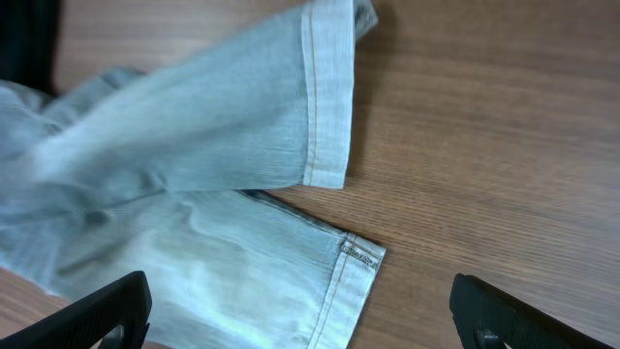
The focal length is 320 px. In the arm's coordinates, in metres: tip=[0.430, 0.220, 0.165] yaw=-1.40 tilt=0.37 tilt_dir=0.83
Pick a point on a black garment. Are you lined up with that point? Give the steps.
Black garment: pixel (29, 15)
Spot straight below the gripper: (357, 187)
Error right in the picture ≈ -0.321 m
Error up in the picture ≈ 0.158 m
Picture right, in the arm's axes = (cos(yaw), sin(yaw)) = (cos(-1.40), sin(-1.40)) = (0.170, -0.985)
Picture up, in the arm's axes = (-sin(yaw), cos(yaw)) = (0.985, 0.170)
Move = error right × picture right + error up × picture up = -0.321 × (0.170, -0.985) + 0.158 × (0.985, 0.170) = (0.101, 0.343) m
Target = tip + move = (0.430, 0.220) + (0.101, 0.343) = (0.531, 0.563) m
Distance to move = √(0.101² + 0.343²) = 0.358 m
Lined up (within 0.02 m)? 0.358 ≥ 0.02, so no
